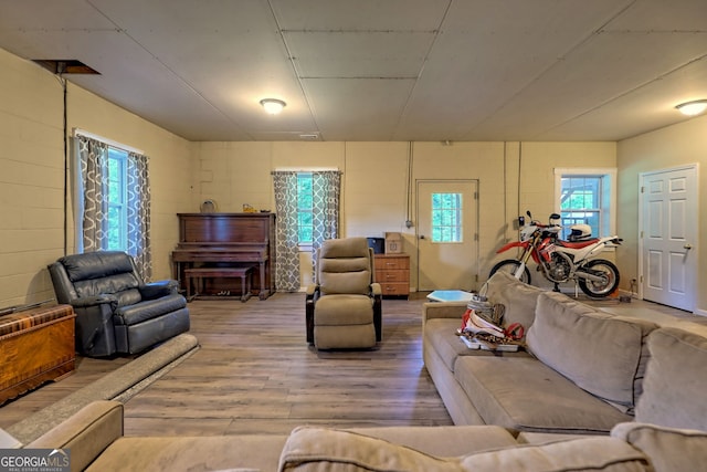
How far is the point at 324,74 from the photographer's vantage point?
3115 mm

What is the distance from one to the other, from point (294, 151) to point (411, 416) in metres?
4.76

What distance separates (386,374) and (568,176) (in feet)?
17.2

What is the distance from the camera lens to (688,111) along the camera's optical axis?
384cm

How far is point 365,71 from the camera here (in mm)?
3045

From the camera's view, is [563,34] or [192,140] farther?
[192,140]

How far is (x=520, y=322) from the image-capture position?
2.14 metres

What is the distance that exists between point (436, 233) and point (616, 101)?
9.91ft

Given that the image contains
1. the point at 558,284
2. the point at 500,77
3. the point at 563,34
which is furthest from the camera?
the point at 558,284

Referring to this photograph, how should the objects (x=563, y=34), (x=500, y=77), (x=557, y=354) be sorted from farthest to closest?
(x=500, y=77), (x=563, y=34), (x=557, y=354)

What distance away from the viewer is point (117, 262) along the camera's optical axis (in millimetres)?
3479

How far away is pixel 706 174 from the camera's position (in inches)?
164

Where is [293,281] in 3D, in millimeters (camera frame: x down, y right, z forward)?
(815, -1083, 5727)

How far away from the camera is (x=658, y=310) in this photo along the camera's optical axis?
178 inches

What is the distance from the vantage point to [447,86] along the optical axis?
3389 millimetres

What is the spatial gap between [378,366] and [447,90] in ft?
9.63

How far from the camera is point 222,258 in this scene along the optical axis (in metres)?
5.11

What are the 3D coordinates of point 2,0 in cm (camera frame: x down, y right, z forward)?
(-154, -229, 208)

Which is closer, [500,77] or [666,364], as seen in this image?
[666,364]

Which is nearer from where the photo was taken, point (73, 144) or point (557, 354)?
point (557, 354)

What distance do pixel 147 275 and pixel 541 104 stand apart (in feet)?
18.5

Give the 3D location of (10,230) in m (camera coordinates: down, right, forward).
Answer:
(-0.05, -2.99, 2.78)

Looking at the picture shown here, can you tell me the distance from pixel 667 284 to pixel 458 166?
353 centimetres
